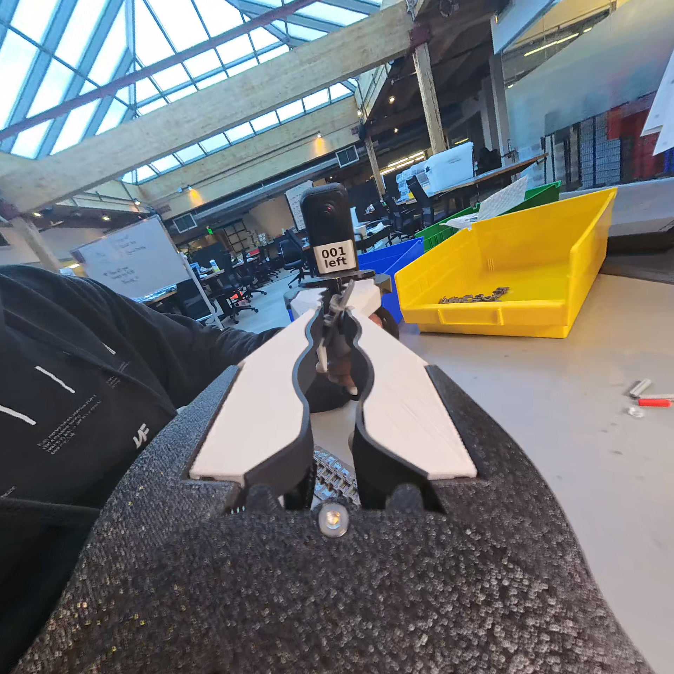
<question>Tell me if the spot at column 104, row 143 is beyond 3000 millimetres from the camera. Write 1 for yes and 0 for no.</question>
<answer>1</answer>
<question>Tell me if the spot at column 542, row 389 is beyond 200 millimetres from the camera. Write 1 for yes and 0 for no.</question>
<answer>1</answer>
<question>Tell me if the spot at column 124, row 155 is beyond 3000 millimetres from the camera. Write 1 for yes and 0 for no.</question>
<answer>1</answer>
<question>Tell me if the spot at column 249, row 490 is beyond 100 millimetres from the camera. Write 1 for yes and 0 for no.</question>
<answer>0</answer>
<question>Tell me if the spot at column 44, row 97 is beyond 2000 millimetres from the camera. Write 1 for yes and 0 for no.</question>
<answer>1</answer>
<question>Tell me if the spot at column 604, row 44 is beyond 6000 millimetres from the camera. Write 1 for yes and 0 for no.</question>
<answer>0</answer>
